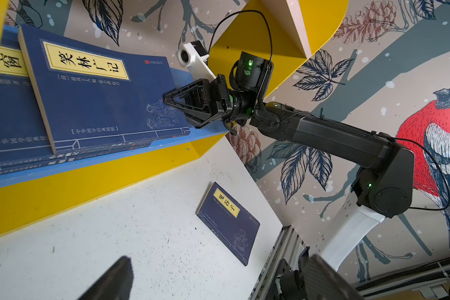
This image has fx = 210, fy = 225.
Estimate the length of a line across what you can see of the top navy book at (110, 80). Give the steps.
True size ≈ 19.6 cm
Opposite edges: (33, 89), (171, 74)
Size in the image = sqrt((171 - 33)^2 + (89 - 74)^2) = 139 px
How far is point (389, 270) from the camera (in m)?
0.710
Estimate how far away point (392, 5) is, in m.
0.612
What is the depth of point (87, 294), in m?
0.070
